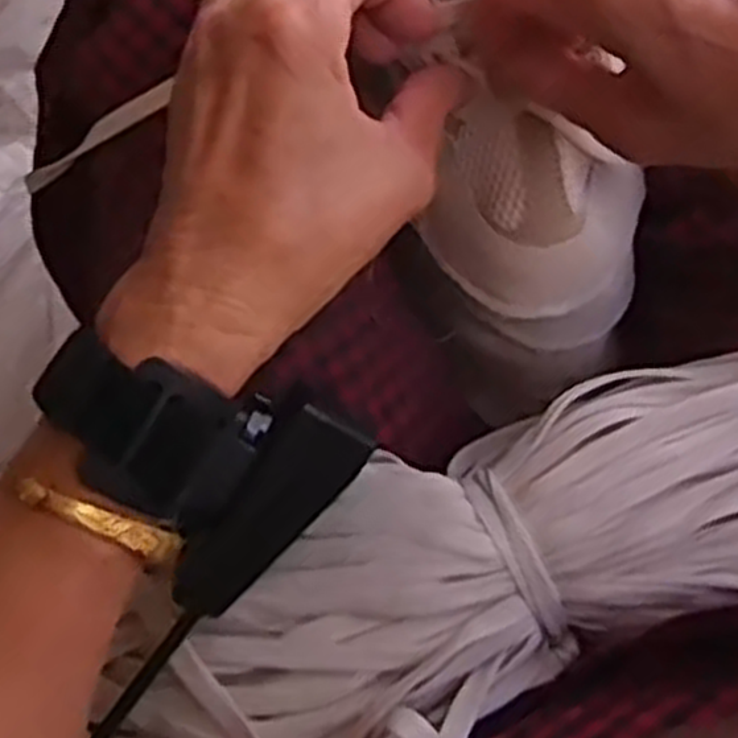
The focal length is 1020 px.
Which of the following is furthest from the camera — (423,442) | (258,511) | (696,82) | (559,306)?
(423,442)

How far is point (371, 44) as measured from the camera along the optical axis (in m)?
0.332

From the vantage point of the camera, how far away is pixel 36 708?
281 mm

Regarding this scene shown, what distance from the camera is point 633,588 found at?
0.321 meters

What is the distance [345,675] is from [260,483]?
6.6 cm

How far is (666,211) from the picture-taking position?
367 mm

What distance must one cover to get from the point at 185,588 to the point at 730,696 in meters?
0.159

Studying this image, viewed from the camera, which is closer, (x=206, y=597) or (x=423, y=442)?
(x=206, y=597)

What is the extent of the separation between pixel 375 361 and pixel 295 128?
0.129 metres

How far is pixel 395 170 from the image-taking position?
29.5 centimetres

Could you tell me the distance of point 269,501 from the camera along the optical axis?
1.030 ft

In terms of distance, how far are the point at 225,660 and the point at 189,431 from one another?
90 millimetres

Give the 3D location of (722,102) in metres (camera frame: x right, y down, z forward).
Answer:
(0.096, -0.072, 0.264)

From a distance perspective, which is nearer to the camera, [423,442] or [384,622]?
[384,622]

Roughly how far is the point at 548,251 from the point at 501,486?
83 millimetres

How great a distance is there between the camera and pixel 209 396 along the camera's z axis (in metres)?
0.278

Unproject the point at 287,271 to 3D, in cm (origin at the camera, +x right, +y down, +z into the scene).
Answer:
(-2.2, -2.8, 28.2)

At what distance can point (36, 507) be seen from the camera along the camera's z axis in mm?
268

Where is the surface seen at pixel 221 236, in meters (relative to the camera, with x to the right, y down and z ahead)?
(-0.040, -0.036, 0.277)

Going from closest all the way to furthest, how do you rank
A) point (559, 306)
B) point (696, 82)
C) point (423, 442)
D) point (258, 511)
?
1. point (696, 82)
2. point (258, 511)
3. point (559, 306)
4. point (423, 442)

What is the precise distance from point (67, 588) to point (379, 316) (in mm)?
163

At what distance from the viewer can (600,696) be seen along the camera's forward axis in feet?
1.074
